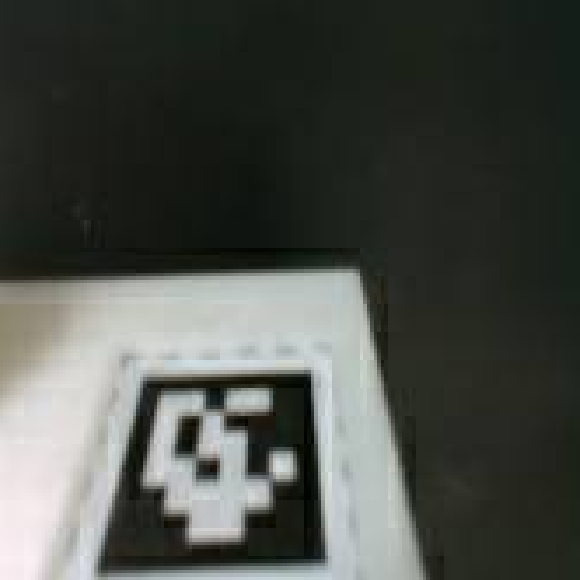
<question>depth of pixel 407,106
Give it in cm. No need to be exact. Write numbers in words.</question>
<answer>thirteen centimetres</answer>
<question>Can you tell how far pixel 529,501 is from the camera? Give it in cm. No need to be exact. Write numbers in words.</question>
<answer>fifteen centimetres</answer>
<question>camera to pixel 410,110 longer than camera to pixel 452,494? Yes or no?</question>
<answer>no</answer>
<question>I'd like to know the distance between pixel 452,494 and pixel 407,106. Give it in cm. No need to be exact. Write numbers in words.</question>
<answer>six centimetres</answer>
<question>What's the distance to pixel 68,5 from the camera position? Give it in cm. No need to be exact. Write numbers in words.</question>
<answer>twelve centimetres</answer>
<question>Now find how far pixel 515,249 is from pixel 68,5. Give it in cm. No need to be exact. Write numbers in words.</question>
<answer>eleven centimetres</answer>
